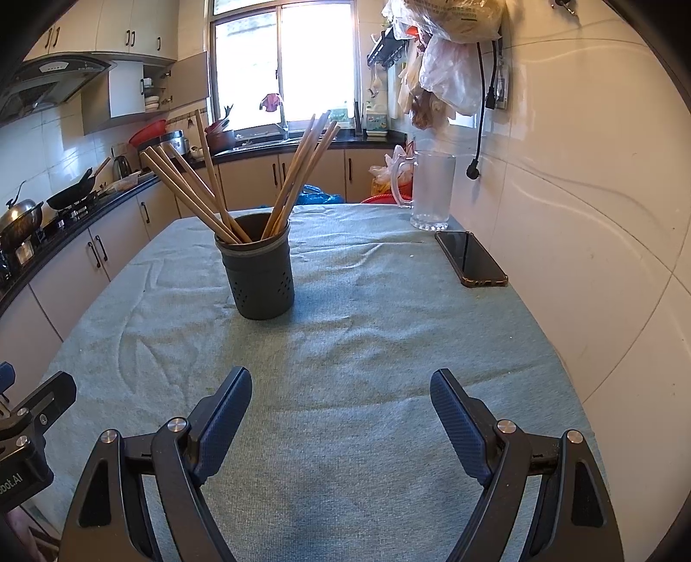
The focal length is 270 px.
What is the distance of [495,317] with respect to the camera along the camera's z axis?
29.2cm

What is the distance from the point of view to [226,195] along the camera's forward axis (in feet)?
4.605

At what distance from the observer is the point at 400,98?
0.914 meters

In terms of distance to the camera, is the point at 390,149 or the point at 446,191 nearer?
the point at 446,191

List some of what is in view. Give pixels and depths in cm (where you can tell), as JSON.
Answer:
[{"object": "dark round utensil holder", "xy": [258, 276], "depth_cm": 26.0}, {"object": "frosted glass mug", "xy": [432, 190]}, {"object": "dark phone", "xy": [470, 258], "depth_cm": 38.5}]

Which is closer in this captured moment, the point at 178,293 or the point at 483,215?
the point at 178,293

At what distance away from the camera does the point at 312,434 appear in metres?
0.191

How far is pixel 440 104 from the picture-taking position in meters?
0.694

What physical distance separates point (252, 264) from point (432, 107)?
956 millimetres

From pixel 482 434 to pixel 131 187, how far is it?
5.275 feet

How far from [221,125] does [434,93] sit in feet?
5.004

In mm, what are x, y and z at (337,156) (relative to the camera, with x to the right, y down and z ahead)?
(-17, -779, 1304)

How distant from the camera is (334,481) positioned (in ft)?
0.523

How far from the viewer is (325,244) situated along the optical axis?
0.437 metres

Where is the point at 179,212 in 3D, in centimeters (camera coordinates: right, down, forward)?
(-105.4, -56.4, 143.9)

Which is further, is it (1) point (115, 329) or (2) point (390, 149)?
(2) point (390, 149)

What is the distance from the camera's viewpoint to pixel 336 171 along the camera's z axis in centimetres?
135.6

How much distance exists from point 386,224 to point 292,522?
0.497 m
